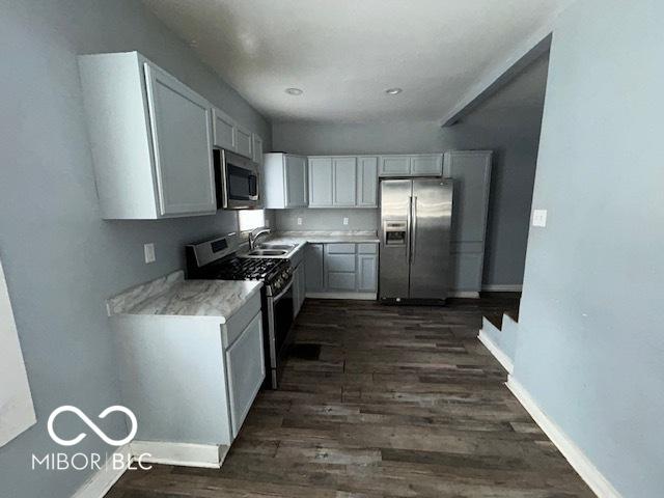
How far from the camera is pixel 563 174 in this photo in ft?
5.39

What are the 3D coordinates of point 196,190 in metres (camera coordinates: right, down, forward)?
(-0.83, -0.36, 1.69)

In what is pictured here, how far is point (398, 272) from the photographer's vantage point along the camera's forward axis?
3902 mm

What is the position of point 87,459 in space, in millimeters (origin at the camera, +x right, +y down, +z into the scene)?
(-1194, 1026, 1353)

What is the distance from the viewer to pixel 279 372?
2395mm

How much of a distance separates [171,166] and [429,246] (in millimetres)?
3240

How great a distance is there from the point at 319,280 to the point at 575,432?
303 centimetres

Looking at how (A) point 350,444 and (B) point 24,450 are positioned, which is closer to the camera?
(B) point 24,450

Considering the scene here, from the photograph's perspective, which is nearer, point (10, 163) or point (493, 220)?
point (10, 163)

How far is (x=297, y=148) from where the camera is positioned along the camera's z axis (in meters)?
4.44

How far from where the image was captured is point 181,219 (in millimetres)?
2059

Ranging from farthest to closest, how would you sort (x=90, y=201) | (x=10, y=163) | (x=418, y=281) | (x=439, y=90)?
(x=418, y=281) > (x=439, y=90) > (x=90, y=201) > (x=10, y=163)

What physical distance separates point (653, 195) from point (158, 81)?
7.46ft

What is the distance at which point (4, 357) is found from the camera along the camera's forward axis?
983 mm

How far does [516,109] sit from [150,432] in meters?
5.28

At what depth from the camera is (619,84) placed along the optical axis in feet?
4.28

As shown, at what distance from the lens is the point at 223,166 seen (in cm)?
195

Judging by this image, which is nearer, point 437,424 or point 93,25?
point 93,25

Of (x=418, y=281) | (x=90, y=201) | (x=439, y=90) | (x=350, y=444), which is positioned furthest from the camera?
(x=418, y=281)

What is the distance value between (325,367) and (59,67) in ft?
8.23

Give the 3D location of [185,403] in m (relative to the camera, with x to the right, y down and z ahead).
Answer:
(-0.80, 0.84, 1.50)

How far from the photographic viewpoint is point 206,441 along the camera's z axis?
1536mm

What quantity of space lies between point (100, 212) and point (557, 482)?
274 centimetres
